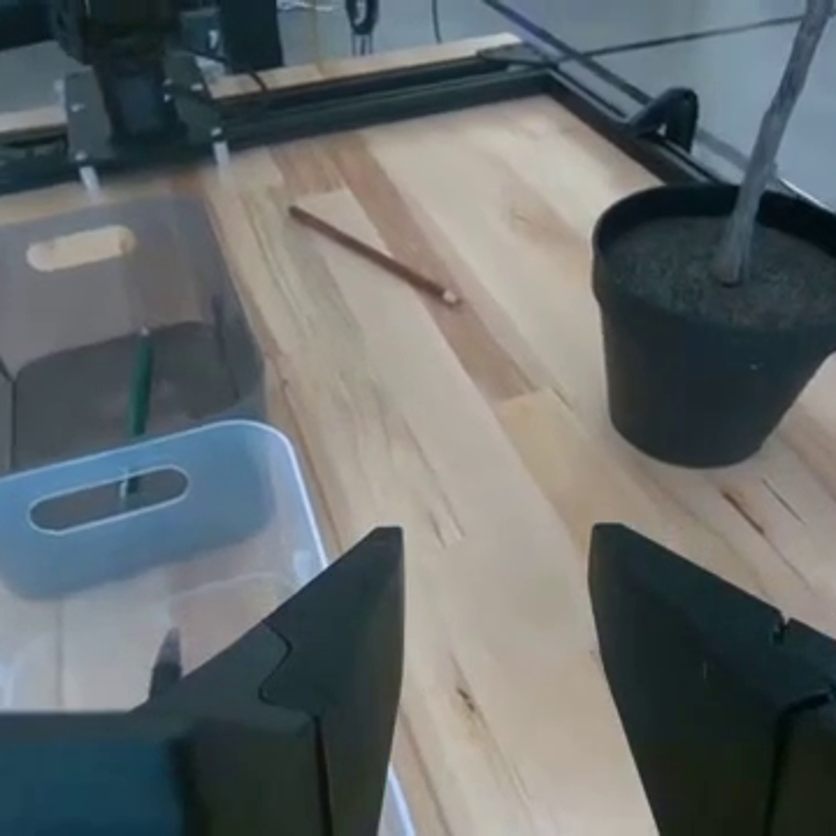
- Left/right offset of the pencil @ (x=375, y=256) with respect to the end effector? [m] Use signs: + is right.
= -0.047
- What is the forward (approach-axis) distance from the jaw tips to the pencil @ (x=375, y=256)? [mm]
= 424
